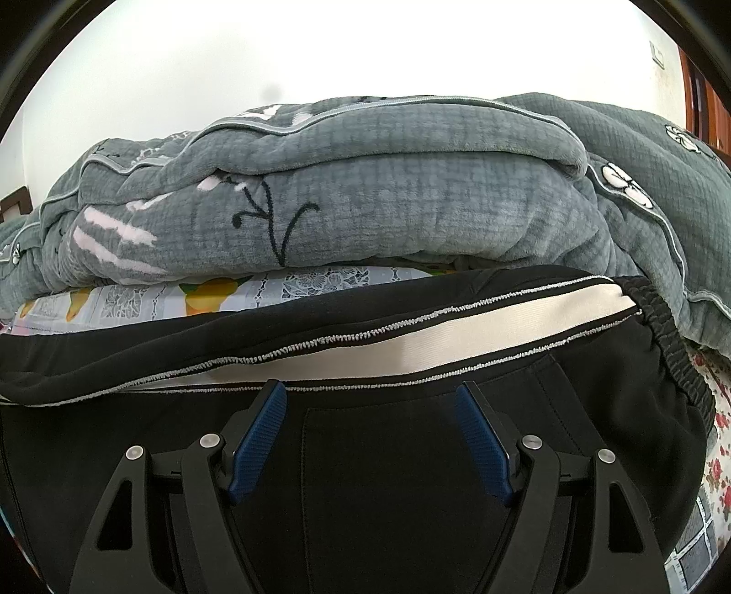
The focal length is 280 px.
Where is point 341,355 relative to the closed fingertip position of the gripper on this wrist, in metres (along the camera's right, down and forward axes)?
(-0.017, -0.012, 0.027)

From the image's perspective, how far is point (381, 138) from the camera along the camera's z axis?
0.556 feet

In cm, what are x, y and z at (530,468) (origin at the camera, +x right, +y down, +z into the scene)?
(4.5, 4.4, 6.0)

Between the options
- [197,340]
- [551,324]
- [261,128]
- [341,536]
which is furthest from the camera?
[261,128]

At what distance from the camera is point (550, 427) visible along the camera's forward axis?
13.5cm

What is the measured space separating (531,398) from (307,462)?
138 millimetres

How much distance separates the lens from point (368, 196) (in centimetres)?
18.7

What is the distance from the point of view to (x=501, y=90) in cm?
37.5

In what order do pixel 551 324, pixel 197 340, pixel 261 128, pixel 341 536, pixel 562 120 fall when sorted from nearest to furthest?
1. pixel 341 536
2. pixel 197 340
3. pixel 551 324
4. pixel 261 128
5. pixel 562 120

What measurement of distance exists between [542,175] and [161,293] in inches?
14.49

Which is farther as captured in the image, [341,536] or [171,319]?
[171,319]

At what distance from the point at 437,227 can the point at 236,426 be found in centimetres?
18.2

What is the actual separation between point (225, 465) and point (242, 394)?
0.334 feet

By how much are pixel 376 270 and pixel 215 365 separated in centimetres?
15.6

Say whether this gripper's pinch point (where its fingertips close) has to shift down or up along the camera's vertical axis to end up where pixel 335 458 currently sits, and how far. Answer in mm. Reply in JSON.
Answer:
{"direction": "down", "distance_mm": 42}

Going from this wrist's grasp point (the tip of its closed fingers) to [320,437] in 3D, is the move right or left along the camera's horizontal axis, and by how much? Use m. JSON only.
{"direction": "left", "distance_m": 0.029}

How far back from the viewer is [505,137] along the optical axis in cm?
15.8

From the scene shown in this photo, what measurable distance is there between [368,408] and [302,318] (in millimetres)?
63

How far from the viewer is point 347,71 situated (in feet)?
1.208

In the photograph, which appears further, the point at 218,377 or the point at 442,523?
the point at 218,377

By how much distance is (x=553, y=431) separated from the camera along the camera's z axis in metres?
0.133

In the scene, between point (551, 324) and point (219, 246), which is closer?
point (551, 324)

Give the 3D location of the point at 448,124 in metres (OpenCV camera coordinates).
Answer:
(0.054, -0.130, 0.160)

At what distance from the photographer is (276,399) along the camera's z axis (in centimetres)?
10.2

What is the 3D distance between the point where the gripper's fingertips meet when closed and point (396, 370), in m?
0.035

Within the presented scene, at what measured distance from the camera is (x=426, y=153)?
17.7 cm

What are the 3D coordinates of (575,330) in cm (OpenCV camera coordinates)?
(14.6, 1.4, 16.4)
